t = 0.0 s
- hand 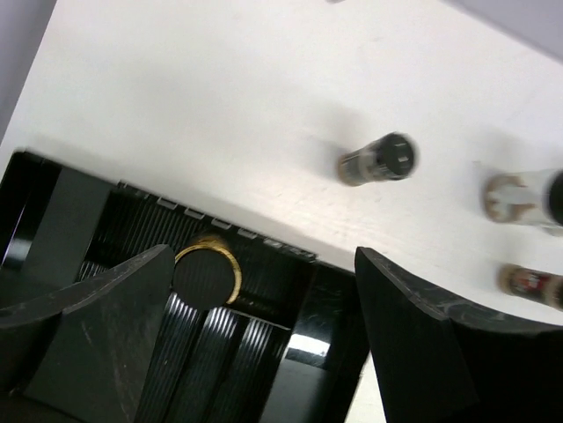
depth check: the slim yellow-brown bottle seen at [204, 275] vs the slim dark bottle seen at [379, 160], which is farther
The slim dark bottle lies farther out.
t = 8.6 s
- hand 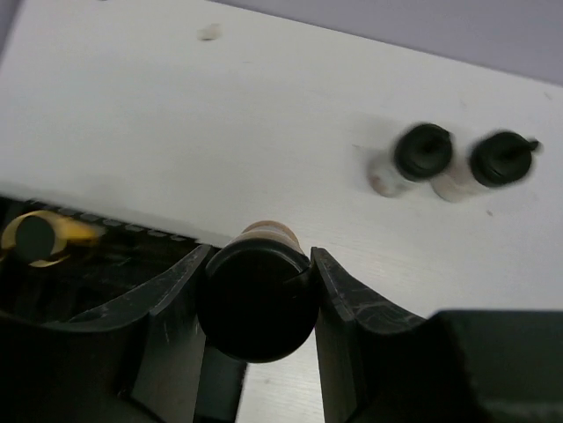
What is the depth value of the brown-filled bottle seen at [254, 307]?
112 mm or so.
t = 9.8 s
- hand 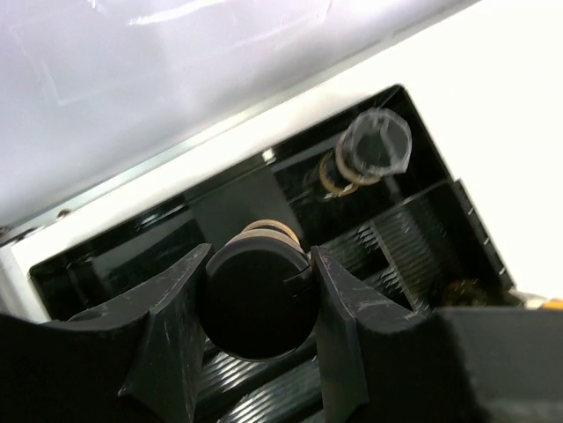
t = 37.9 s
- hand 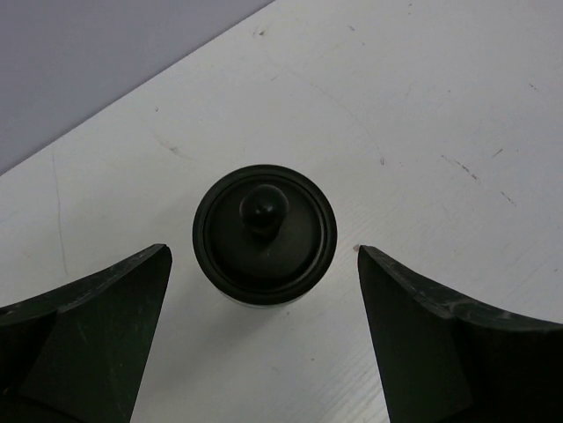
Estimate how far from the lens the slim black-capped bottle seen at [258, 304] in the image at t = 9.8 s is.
About 112 mm.
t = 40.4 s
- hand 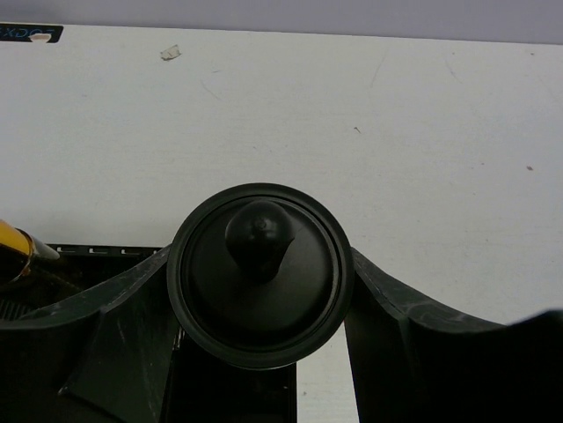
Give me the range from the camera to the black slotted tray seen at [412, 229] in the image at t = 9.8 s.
The black slotted tray seen at [412, 229] in the image at t = 9.8 s sits about 308 mm away.
